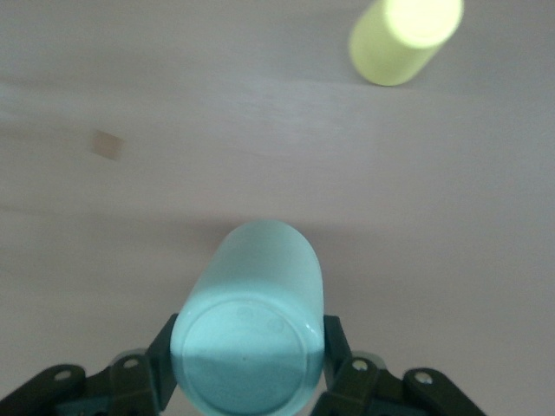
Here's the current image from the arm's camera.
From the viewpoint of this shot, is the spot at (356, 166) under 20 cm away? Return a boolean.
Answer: False
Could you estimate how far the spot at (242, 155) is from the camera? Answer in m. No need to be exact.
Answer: 0.34 m.
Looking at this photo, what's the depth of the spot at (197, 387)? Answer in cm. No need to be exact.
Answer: 12 cm from the camera.
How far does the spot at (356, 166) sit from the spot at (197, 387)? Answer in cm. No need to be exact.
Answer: Around 27 cm.
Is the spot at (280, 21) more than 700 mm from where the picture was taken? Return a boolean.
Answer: False
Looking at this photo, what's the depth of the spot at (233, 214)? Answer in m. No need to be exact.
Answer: Roughly 0.35 m.
